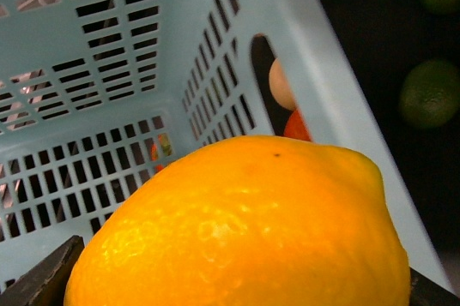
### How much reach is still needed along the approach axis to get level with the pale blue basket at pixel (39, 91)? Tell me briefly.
Around 17.0 cm forward.

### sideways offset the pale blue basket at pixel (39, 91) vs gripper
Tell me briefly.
It comes to 11.6 cm to the left.

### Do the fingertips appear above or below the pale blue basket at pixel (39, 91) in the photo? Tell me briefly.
The fingertips appear below the pale blue basket at pixel (39, 91) in the photo.

